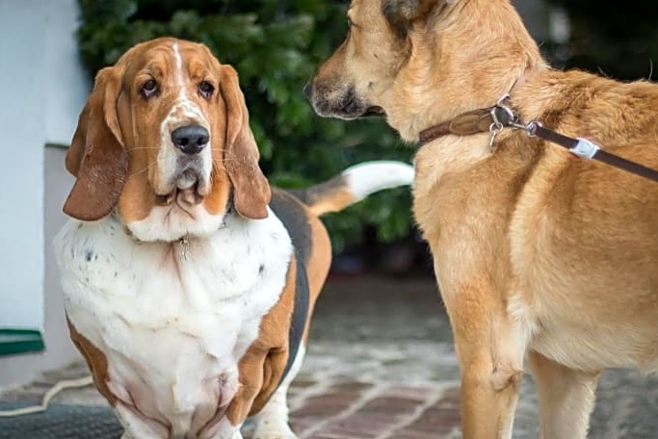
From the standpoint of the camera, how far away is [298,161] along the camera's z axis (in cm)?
581

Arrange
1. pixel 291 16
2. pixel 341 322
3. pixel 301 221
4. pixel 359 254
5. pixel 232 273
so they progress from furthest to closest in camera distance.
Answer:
pixel 359 254, pixel 341 322, pixel 291 16, pixel 301 221, pixel 232 273

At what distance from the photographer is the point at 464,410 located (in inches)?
112

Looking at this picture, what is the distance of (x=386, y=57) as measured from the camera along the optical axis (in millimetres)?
3268

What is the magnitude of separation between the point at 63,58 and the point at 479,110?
9.98ft

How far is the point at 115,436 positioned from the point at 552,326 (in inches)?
82.2

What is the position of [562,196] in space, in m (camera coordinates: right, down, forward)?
(0.66, -0.06, 2.72)

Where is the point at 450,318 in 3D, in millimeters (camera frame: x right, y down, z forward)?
(366, 298, 2915)

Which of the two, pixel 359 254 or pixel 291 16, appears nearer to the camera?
pixel 291 16

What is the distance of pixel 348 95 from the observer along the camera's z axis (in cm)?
340

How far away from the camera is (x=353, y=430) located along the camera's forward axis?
4.55 m

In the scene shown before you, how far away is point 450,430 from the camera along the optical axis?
4.65 m

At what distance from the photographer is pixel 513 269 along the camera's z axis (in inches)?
108

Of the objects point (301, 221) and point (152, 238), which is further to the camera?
point (301, 221)

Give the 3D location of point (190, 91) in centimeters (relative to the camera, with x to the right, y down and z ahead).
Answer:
(-45, -41, 313)

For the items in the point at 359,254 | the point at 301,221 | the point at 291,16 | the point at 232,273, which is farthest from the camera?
the point at 359,254

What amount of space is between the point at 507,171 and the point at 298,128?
290cm

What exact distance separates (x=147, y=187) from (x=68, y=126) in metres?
2.43

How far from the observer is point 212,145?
3177 mm

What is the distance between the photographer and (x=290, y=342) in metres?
3.69

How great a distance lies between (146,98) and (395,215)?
10.0ft

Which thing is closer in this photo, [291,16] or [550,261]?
[550,261]

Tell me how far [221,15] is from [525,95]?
262cm
